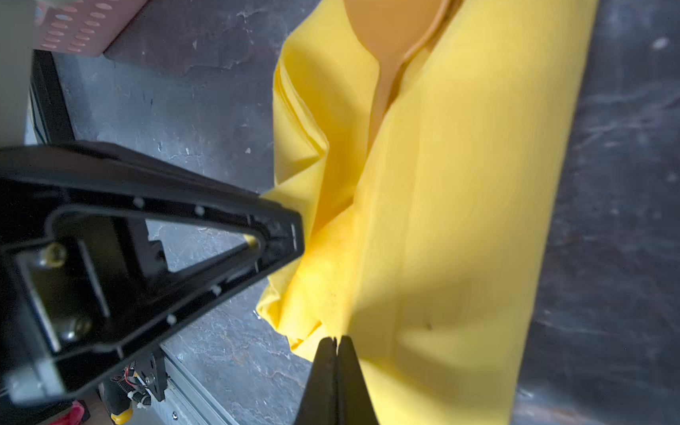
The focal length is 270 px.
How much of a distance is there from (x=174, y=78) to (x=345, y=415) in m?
0.216

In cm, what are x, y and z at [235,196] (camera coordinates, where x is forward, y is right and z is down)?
(8.5, -3.3, -0.5)

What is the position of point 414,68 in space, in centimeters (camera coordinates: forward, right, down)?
(8.6, 2.4, -4.4)

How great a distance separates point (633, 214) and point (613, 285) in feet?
0.064

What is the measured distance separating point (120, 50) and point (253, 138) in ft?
0.605

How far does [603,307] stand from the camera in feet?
0.259

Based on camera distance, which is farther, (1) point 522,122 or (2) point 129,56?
(2) point 129,56

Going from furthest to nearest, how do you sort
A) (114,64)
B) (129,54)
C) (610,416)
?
(114,64) > (129,54) > (610,416)

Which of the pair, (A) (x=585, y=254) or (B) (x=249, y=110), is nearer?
(A) (x=585, y=254)

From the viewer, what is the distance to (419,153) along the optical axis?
84 mm

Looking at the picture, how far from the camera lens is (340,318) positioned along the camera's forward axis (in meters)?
0.103

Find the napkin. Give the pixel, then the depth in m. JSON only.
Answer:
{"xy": [457, 223], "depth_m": 0.084}

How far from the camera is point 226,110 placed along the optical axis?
15.9cm

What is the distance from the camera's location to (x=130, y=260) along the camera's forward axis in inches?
3.66

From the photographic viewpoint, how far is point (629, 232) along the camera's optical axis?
0.073 metres

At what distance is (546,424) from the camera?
9.4 centimetres

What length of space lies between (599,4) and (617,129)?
1.18 inches

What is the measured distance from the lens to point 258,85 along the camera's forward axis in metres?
0.140
